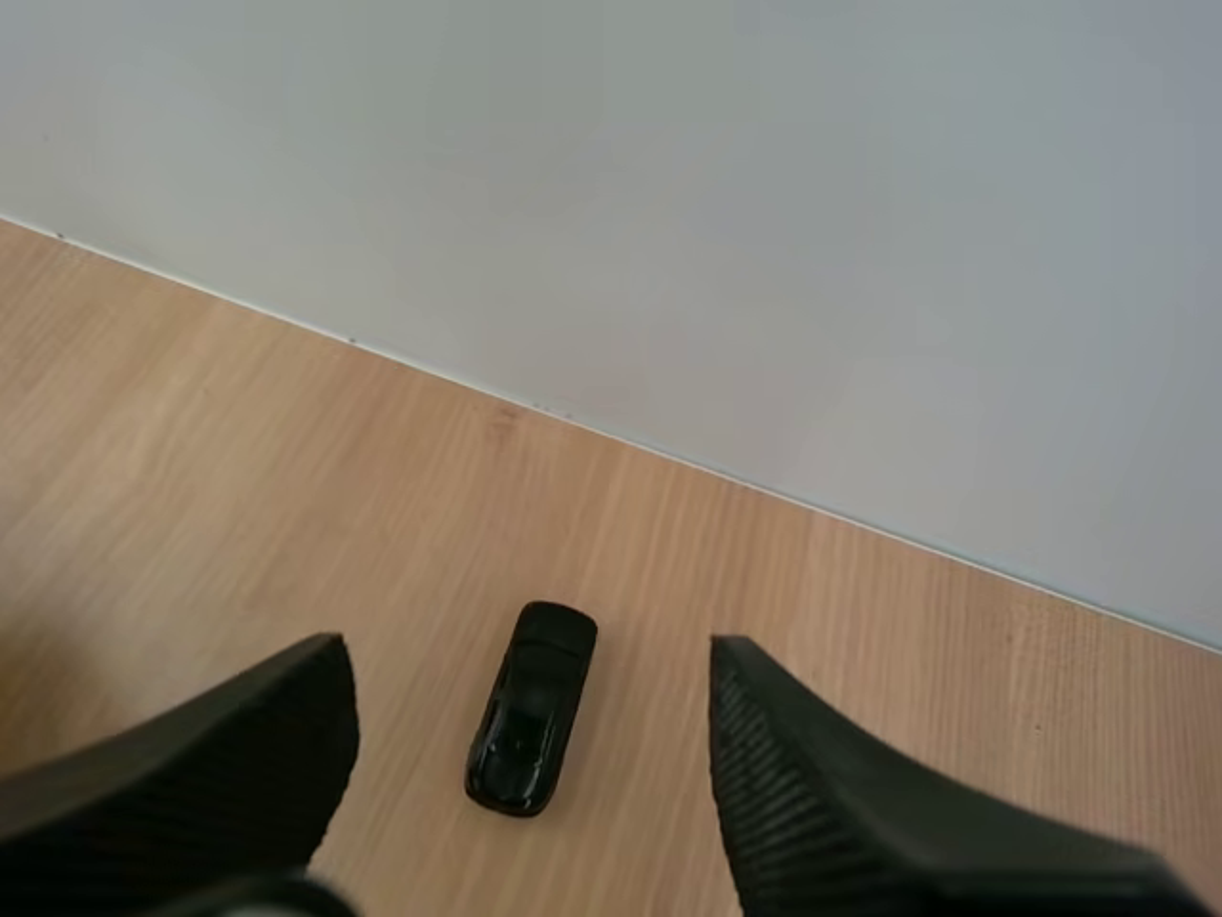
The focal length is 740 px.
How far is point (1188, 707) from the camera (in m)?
0.275
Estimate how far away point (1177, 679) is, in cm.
28.0
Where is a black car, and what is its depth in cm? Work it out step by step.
Location: (516, 759)
Edge pixels: (498, 811), (566, 608)
Apparent size = sqrt((566 - 498)**2 + (811 - 608)**2) = 214 px
Actual size ~ 6.5 cm
Depth = focal length * actual size / apparent size = 740 * 6.5 / 214 = 22.5 cm
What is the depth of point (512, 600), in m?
0.264
